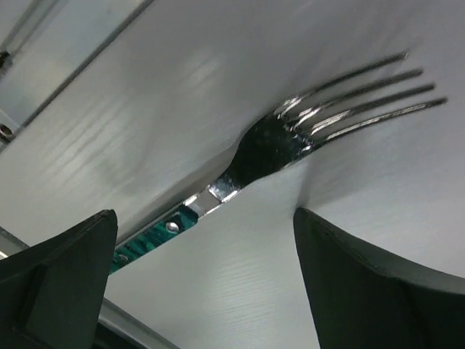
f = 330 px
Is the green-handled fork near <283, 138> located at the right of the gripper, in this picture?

Yes.

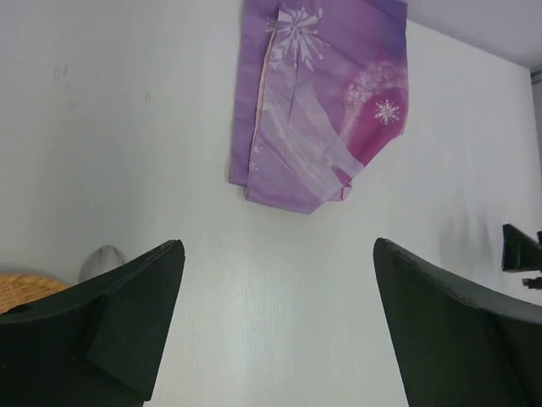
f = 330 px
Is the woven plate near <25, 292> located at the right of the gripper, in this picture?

No.

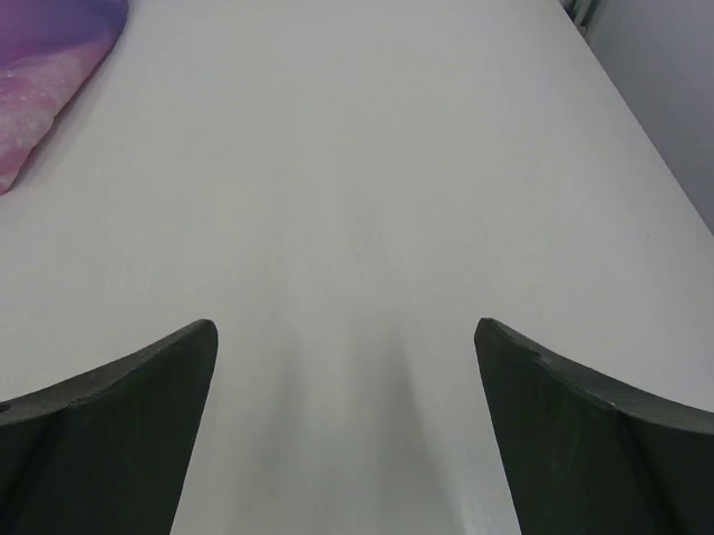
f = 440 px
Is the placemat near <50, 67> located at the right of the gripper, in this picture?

No.

